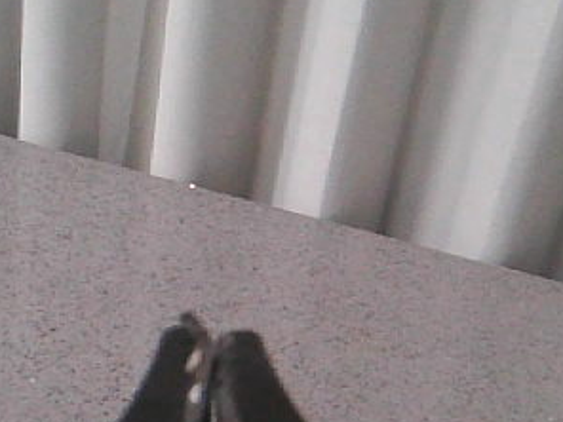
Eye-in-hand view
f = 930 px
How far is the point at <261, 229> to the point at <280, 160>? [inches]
The real-world distance between the point at <261, 229> and the point at <280, 160> is approximately 2.7in.
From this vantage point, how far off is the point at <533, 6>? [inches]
The range from the camera to the point at <533, 6> is 25.3in.
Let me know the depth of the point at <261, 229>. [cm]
The point at <261, 229> appears at a camera distance of 72.4cm.
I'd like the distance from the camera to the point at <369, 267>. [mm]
Looking through the camera, the point at <369, 267> is about 701mm away.
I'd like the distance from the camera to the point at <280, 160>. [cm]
The estimated depth of the point at <280, 160> from the camera is 76.0cm.
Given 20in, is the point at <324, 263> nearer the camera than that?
No.
